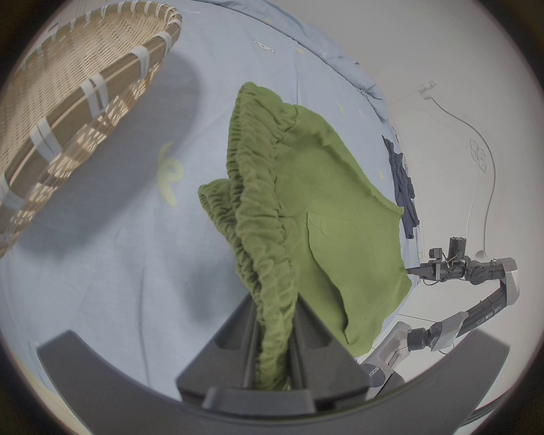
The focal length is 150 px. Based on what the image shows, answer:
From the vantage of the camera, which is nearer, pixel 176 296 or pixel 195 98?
pixel 176 296

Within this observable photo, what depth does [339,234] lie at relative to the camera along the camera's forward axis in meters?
0.185

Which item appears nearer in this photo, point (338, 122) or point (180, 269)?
point (180, 269)

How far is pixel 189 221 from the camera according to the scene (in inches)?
3.97

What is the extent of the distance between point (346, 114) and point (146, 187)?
1.484 feet

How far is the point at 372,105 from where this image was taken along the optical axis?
597mm

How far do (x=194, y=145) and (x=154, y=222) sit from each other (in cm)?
7.2

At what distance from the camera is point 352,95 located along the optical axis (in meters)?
0.418

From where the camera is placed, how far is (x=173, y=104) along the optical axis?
3.97 inches

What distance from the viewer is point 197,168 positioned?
0.109m

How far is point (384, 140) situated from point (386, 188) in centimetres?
34.2

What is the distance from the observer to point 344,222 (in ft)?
0.637

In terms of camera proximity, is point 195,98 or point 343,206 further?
point 343,206

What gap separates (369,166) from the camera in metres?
0.321

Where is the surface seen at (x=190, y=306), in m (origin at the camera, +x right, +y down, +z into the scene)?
(-0.061, 0.066, 0.090)

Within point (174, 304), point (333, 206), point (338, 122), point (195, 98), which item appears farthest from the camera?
point (338, 122)

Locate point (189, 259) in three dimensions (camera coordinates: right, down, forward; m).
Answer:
(-0.061, 0.031, 0.097)

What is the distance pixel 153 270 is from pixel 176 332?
0.051 metres

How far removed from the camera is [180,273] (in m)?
0.091

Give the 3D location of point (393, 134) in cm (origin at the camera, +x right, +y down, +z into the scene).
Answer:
(89.0, -60.3, 78.4)

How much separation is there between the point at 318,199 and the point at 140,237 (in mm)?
172

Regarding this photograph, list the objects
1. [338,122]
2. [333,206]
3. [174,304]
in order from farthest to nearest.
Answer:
[338,122] > [333,206] > [174,304]

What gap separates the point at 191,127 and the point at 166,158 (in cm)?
3.8
